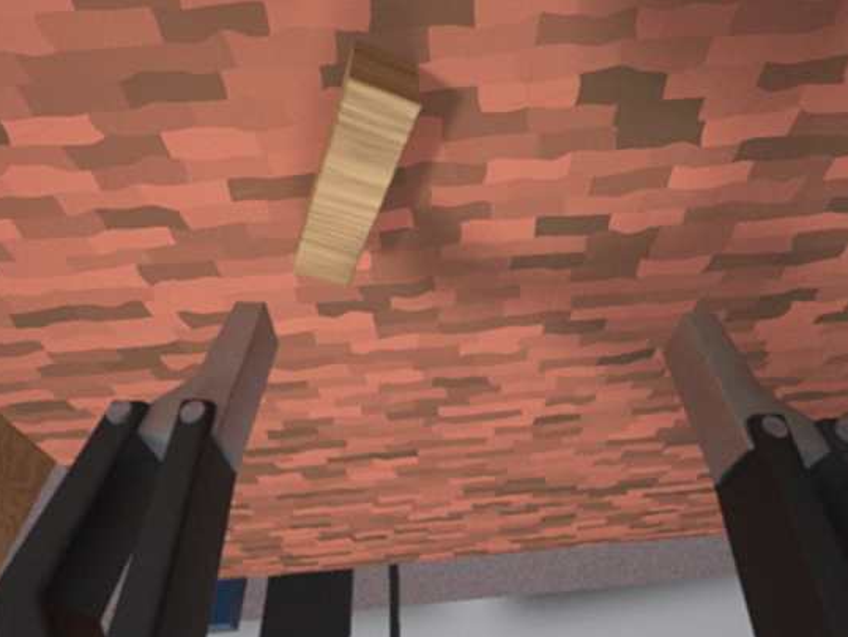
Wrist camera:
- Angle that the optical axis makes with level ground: 43°
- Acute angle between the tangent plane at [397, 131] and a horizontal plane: 0°
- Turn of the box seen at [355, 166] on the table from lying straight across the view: 68°
